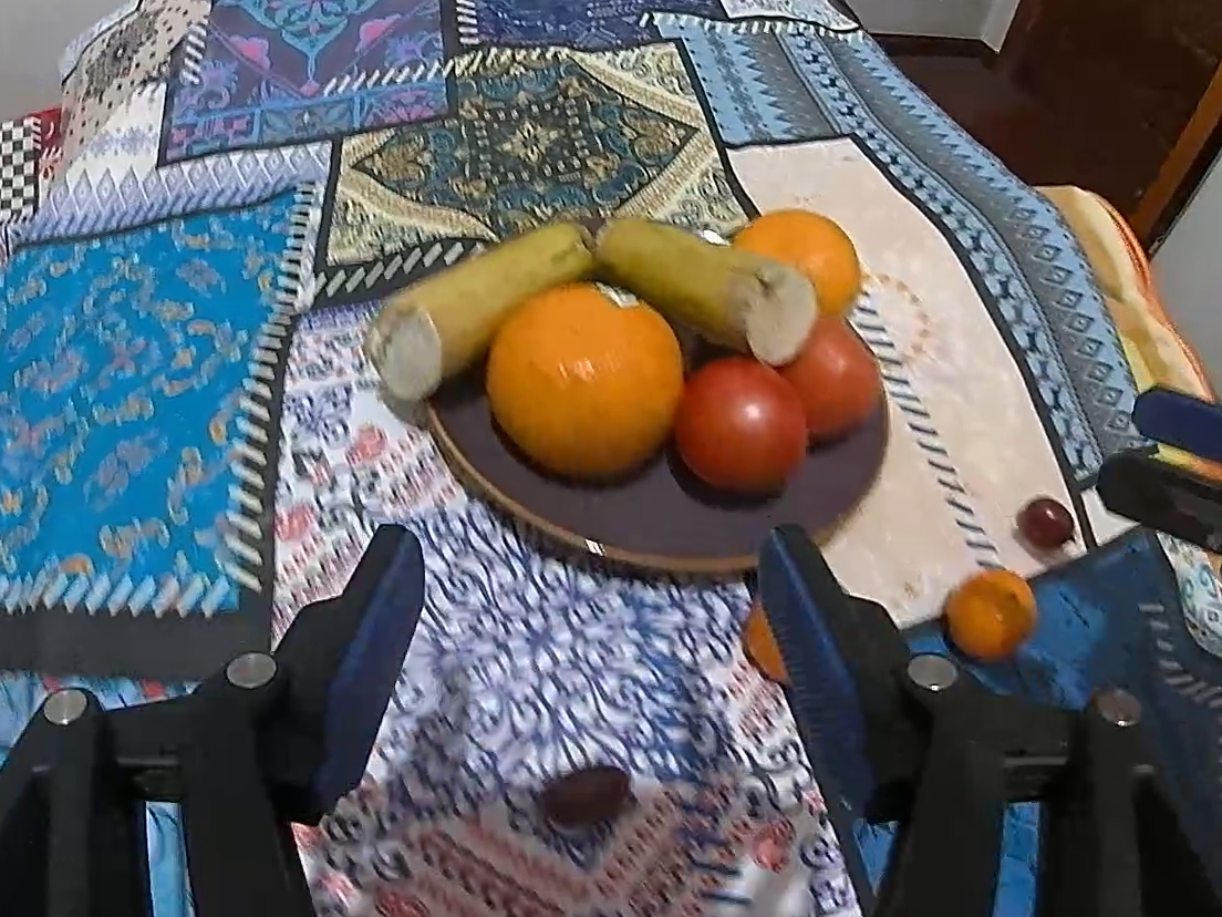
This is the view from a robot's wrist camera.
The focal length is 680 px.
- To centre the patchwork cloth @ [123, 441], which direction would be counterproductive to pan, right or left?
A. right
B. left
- A
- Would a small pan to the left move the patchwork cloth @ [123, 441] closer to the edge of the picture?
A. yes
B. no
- B
